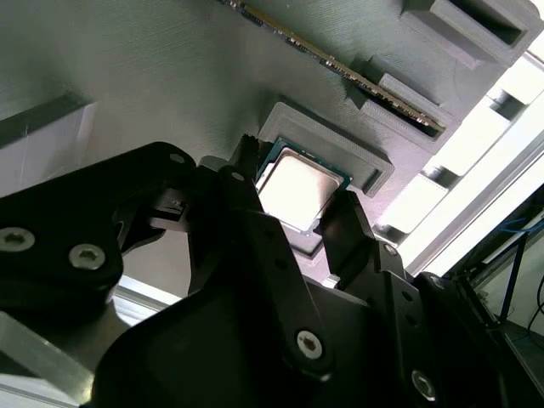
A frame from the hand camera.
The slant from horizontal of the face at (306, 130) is 7°.
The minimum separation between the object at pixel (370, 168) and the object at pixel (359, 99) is 1.1cm.
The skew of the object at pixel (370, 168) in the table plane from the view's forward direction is 63°.
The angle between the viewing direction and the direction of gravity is 34°.
